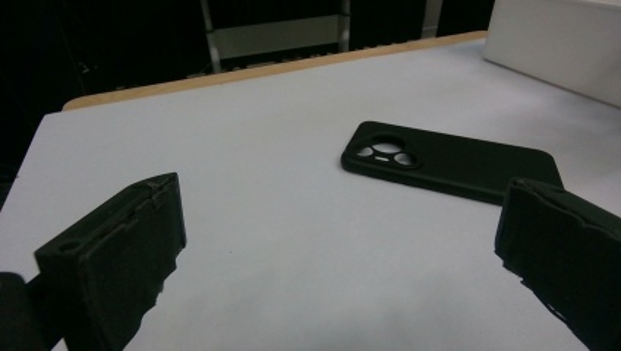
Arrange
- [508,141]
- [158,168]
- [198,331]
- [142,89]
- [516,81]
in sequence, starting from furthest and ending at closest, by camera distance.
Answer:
[142,89] > [516,81] > [508,141] > [158,168] > [198,331]

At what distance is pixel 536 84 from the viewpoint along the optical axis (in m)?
0.398

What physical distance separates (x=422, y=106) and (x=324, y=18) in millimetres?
1601

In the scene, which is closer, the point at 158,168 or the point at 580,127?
the point at 158,168

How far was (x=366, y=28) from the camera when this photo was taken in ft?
7.437

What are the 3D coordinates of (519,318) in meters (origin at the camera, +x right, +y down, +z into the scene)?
(0.108, 0.074, 0.163)

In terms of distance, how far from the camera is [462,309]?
0.168 metres

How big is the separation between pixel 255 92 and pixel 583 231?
36.9 cm

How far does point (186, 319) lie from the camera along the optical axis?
16.6cm

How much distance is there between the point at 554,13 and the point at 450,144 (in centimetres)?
24.5

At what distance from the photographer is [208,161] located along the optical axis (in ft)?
0.911

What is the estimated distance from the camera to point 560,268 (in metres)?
0.070

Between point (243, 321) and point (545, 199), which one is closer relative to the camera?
point (545, 199)

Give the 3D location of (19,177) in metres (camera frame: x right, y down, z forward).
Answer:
(-0.245, 0.001, 0.265)

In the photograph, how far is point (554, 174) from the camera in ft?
0.798

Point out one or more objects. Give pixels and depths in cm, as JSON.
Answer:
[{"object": "case", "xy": [454, 163], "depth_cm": 25.4}]

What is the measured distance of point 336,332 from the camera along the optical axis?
15.9 cm

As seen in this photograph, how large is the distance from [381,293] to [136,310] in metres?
0.136
